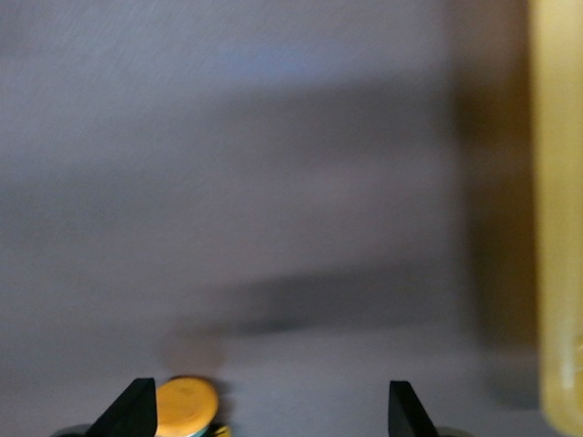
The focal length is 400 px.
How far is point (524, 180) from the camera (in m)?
0.178
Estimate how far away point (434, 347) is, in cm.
21.9
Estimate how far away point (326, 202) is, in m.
0.186
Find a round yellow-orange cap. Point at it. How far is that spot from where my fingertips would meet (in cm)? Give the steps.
Where the fingertips would meet: at (277, 391), depth ≈ 16.4 cm
Round yellow-orange cap: at (188, 399), depth ≈ 21.7 cm
Ahead = object depth − fingertip depth = 21.7 − 16.4 = 5.3 cm
Right of the fingertips ≈ -5.2 cm
Down from the fingertips ≈ 2.4 cm
Total distance = √(ahead² + right² + down²) = √(5.3² + (-5.2)² + 2.4²) = 7.8 cm
